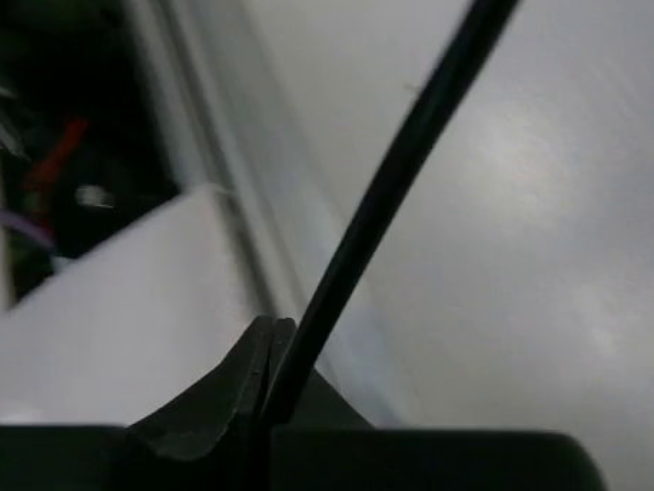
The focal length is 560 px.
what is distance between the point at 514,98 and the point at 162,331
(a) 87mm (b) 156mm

b

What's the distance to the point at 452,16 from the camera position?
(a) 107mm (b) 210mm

b

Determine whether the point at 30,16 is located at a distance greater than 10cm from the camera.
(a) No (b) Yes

b

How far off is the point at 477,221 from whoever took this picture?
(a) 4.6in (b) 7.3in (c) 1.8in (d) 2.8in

b

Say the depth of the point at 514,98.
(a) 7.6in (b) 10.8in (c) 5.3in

a

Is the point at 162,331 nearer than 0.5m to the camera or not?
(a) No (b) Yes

b

